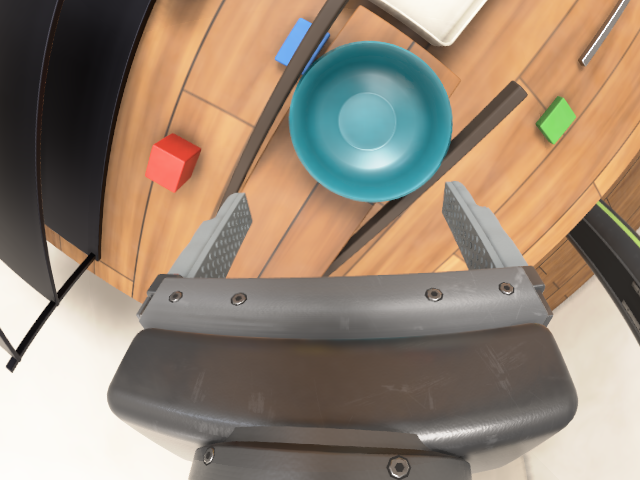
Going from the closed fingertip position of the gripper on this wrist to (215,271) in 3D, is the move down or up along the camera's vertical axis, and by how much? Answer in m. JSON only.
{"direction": "down", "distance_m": 0.035}

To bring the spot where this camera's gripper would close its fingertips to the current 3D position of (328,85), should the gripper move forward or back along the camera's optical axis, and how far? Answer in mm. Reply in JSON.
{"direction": "forward", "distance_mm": 43}

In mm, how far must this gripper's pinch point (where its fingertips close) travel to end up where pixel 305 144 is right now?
70

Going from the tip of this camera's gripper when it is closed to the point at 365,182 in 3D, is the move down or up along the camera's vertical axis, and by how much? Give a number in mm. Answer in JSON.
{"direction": "up", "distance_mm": 23}

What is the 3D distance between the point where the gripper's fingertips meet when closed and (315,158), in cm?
6.7

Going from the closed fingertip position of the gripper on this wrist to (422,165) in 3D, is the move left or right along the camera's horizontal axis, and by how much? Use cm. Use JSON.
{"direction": "right", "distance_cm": 6.4}

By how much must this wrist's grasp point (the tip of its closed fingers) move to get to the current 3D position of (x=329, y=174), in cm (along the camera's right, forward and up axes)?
(-0.7, 5.5, 2.7)

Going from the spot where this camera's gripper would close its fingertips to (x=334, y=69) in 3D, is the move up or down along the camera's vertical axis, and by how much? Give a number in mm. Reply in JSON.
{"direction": "up", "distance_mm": 104}

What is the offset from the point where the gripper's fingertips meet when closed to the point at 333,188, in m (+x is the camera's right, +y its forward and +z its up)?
(-0.004, 0.046, 0.015)

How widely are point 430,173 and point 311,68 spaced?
0.365 feet

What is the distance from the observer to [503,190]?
0.32m

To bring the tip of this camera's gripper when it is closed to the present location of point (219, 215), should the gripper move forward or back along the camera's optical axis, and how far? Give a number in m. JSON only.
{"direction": "back", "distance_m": 0.019}

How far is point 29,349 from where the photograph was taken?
0.45 m

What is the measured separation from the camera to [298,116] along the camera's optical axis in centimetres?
19.5

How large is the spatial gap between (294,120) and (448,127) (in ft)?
0.36

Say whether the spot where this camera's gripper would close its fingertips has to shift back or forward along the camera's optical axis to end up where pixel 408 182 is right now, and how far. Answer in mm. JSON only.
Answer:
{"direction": "forward", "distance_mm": 48}

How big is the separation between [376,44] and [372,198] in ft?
0.36

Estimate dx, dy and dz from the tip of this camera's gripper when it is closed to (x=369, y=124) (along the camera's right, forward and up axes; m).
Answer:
(0.026, 0.062, 0.072)

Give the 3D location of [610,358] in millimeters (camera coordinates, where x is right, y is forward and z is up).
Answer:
(1605, 968, -655)

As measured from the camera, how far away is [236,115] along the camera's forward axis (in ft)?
0.97
